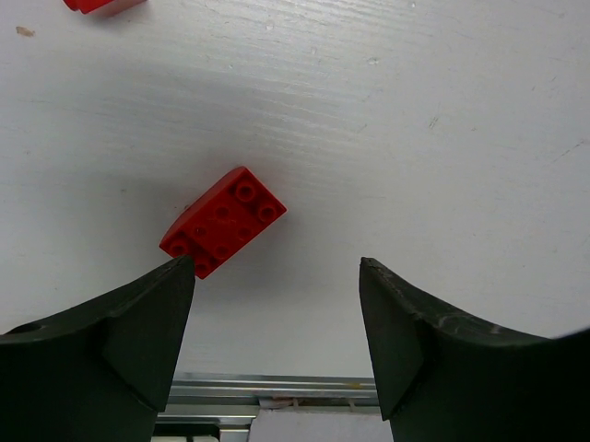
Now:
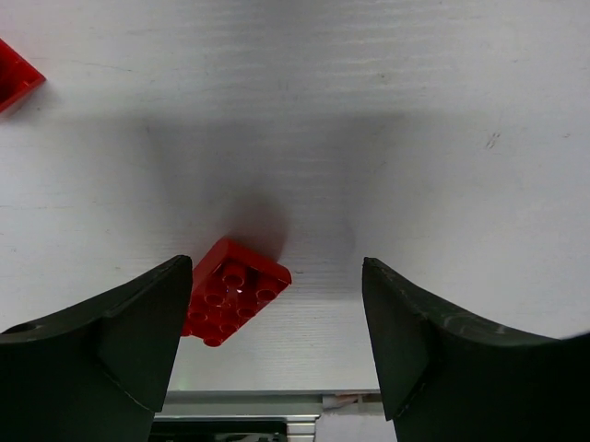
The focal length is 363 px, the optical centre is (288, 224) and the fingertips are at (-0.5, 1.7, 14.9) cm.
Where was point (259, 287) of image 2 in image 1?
[263, 206]
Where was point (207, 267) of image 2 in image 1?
[220, 187]
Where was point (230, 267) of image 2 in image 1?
[244, 182]
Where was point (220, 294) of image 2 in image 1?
[229, 207]
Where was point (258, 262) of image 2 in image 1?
[266, 186]
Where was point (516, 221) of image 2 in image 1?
[443, 195]
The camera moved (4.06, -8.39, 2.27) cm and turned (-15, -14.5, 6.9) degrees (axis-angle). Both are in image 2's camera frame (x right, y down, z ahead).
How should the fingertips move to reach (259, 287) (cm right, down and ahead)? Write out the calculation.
Same point in image 1: (263, 206)
Lens distortion: small
Corrected for the turn = (263, 206) rotated by (15, 14.5, -6.9) degrees = (349, 104)
Parallax in y = 104 - 287 = -183 px
Pixels from centre = 104 - 224 = -120 px
Depth = (focal length * move down - pixels from centre * move ahead) / parallax = (363 * (-8.39) - (-120) * 2.27) / (-183) = (-3045.57 - (-272.4)) / (-183) = -2773.17 / (-183) = 15.2 cm
Right of the camera = (x - centre x) * depth / focal length = (259 - 288) * 15.2 / 363 = -1.2 cm
Down from the camera = (y - centre y) * depth / focal length = (287 - 224) * 15.2 / 363 = 2.6 cm
From the fingertips = (right, down, depth) - fingertips = (-1.2, 2.6, 15.2) - (-0.5, 1.7, 14.9) = (-0.7, 0.9, 0.3) cm
Is that point where the fingertips would close? yes
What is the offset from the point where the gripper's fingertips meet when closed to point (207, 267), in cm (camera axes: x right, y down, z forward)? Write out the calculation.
Same point in image 1: (220, 187)
Lens distortion: small
Corrected for the turn = (220, 187) rotated by (15, 14.5, -6.9) degrees = (302, 91)
Parallax in y = 91 - 267 = -176 px
Pixels from centre = 91 - 224 = -133 px
Depth = (focal length * move down - pixels from centre * move ahead) / parallax = (363 * (-8.39) - (-133) * 2.27) / (-176) = (-3045.57 - (-301.91)) / (-176) = -2743.66 / (-176) = 15.6 cm
Right of the camera = (x - centre x) * depth / focal length = (207 - 288) * 15.6 / 363 = -3.5 cm
Down from the camera = (y - centre y) * depth / focal length = (267 - 224) * 15.6 / 363 = 1.8 cm
From the fingertips = (right, down, depth) - fingertips = (-3.5, 1.8, 15.6) - (-0.5, 1.7, 14.9) = (-3.0, 0.1, 0.7) cm
Is that point where the fingertips would close? maybe
